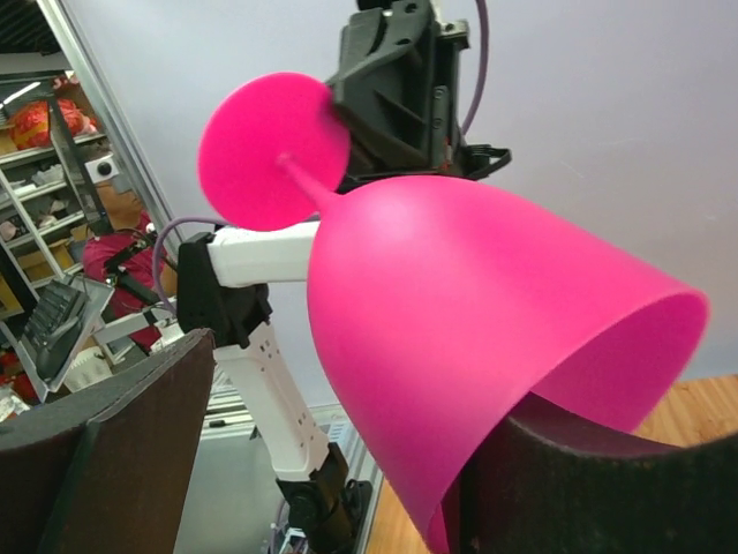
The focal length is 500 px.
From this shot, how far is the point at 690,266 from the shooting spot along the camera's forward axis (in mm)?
721

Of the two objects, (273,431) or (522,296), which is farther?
(273,431)

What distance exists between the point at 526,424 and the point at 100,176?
34.43 inches

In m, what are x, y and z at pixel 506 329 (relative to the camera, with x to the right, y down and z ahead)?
(0.026, 0.010, 0.095)

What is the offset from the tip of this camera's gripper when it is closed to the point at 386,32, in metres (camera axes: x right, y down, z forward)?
(0.027, -0.160, 0.139)

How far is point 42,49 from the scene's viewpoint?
398.8cm

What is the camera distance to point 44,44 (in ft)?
13.00

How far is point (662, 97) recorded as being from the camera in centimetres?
64.3

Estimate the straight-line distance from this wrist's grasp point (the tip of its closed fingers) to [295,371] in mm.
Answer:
842

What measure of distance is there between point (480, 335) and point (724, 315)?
806 millimetres

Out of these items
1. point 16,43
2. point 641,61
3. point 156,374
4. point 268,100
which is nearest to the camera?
point 156,374

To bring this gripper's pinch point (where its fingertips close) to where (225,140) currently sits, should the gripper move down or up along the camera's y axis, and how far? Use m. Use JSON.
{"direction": "up", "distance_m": 0.080}

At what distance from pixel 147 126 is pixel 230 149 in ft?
2.25

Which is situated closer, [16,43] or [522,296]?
[522,296]

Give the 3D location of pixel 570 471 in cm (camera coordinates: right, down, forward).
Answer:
(2.2, 2.1, 5.6)

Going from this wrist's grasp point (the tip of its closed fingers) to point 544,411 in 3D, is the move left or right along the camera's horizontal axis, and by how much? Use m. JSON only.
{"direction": "right", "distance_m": 0.046}

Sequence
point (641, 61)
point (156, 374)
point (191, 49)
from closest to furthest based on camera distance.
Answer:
point (156, 374) < point (641, 61) < point (191, 49)

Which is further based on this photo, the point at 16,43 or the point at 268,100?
the point at 16,43

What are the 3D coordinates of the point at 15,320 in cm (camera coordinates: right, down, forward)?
(-294.3, 36.2, 390.7)

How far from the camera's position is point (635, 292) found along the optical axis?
3.83 inches

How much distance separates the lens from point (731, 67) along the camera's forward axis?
0.61 m

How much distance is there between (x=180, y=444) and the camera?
4.51 inches

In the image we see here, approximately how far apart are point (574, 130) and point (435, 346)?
669 mm

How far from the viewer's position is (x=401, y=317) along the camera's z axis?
4.35 inches

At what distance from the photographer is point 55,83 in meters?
3.93

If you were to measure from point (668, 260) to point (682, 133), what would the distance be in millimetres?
175

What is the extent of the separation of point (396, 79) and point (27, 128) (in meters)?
4.34
